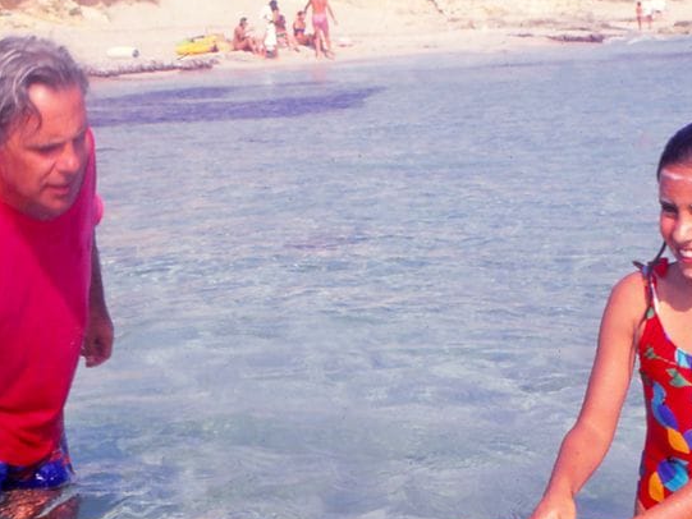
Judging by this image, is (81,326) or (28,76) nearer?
(28,76)

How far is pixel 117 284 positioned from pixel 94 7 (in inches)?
915

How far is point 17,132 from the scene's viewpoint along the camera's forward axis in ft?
10.5

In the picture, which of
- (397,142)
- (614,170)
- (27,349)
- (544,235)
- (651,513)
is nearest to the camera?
(651,513)

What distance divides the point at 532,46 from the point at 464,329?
26.3m

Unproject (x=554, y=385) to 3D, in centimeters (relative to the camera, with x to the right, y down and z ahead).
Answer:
(88, 53, 571)

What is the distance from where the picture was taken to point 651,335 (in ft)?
10.9

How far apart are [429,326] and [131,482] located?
237 cm

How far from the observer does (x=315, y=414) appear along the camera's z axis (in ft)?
17.9

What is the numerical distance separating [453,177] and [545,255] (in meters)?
3.37

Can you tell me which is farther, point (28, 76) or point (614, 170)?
point (614, 170)

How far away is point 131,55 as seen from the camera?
1012 inches

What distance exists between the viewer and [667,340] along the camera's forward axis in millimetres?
3285

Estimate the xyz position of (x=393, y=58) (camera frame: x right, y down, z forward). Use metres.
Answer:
(1.02, -4.33, 29.20)

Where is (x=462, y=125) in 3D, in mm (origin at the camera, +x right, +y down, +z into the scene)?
(1323, -1519, 15437)

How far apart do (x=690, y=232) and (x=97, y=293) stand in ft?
6.03

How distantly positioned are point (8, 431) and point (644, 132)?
37.8 ft

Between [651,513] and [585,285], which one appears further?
[585,285]

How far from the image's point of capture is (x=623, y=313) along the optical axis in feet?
11.0

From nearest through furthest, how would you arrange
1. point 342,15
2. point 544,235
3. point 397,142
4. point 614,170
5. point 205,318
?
1. point 205,318
2. point 544,235
3. point 614,170
4. point 397,142
5. point 342,15

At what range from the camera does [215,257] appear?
842 cm

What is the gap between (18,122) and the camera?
317 cm

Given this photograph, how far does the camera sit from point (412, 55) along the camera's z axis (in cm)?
2967
